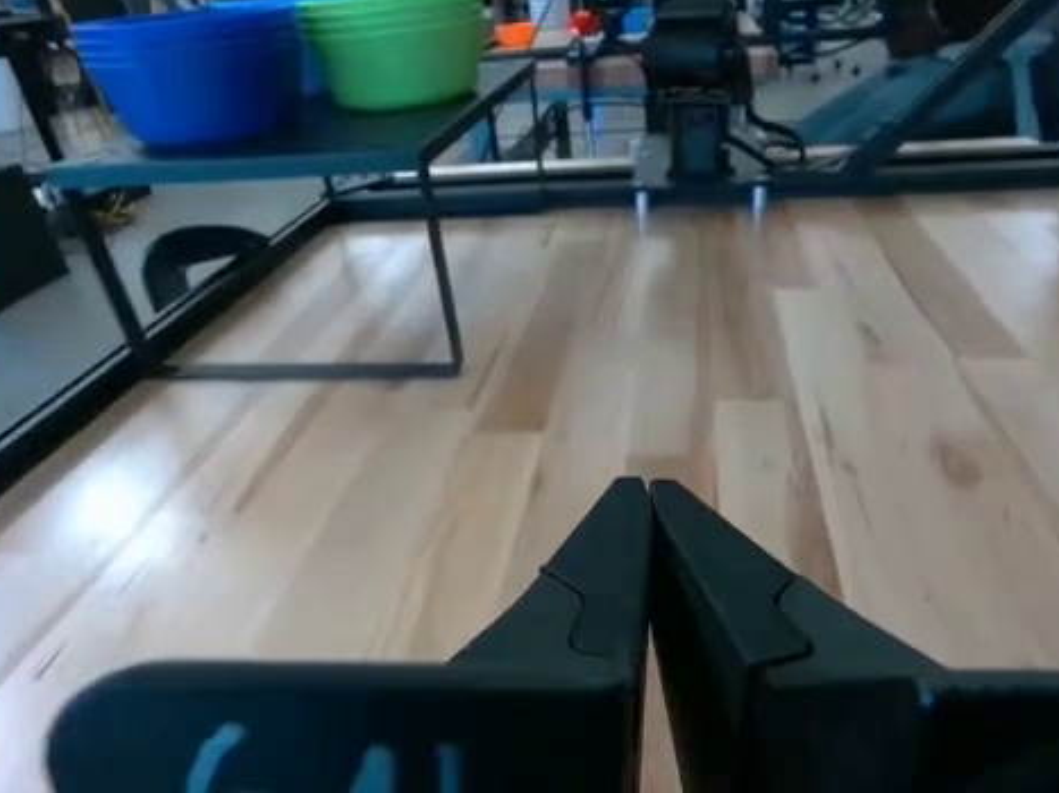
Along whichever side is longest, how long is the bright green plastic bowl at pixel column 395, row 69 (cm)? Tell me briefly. Probably 9.6 cm.
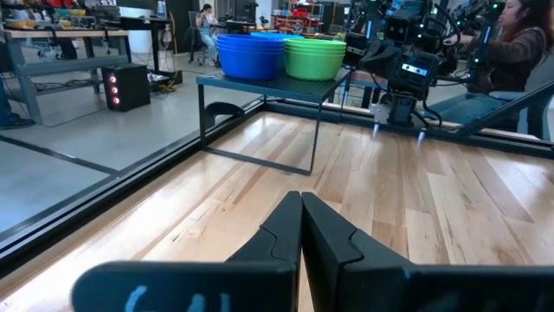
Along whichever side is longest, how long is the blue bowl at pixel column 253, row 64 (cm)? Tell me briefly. Probably 9.3 cm.
